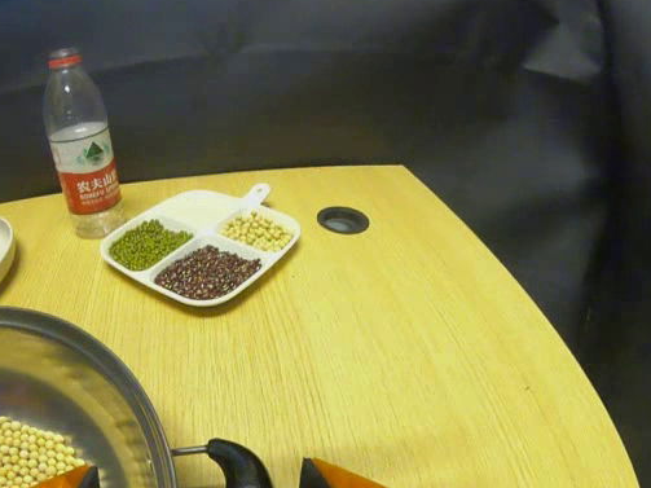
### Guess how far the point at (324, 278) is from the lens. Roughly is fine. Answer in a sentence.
The photo places the point at (324, 278) at a depth of 36 cm.

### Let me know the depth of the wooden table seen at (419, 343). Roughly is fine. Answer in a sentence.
From where the picture was taken, the wooden table seen at (419, 343) is about 30 cm away.

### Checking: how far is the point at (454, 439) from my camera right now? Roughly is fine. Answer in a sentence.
The point at (454, 439) sits 23 cm from the camera.

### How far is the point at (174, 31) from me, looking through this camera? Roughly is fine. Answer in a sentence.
The camera's distance to the point at (174, 31) comes out to 41 cm.

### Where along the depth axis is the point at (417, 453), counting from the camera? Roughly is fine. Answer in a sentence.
From the lens, the point at (417, 453) is about 22 cm away.

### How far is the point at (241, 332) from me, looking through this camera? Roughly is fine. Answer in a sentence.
From where the picture was taken, the point at (241, 332) is about 29 cm away.

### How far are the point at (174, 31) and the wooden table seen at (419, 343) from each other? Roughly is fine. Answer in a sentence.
Taking depth into account, the point at (174, 31) and the wooden table seen at (419, 343) are 45 cm apart.

